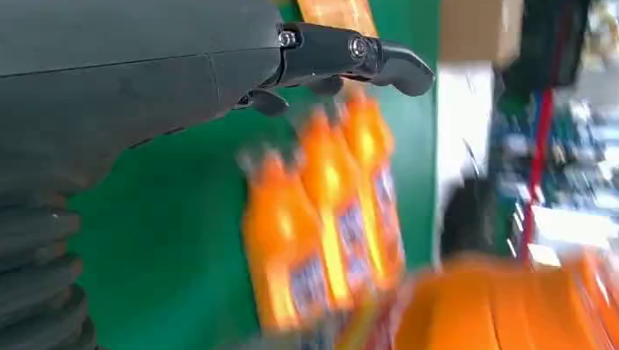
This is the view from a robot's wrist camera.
[INFO] the spot at pixel (287,226) z-depth: 13.9 inches
[INFO] farther from camera (the spot at pixel (275,190) vs the spot at pixel (467,253)): the spot at pixel (467,253)
[INFO] less depth (the spot at pixel (356,2) vs the spot at pixel (478,254)): the spot at pixel (356,2)
[INFO] distance between the spot at pixel (478,254) and the spot at pixel (267,186): 33.3 inches
[INFO] depth to the spot at pixel (267,186): 13.7 inches
[INFO] lens-to-spot at pixel (457,217) distance: 38.6 inches
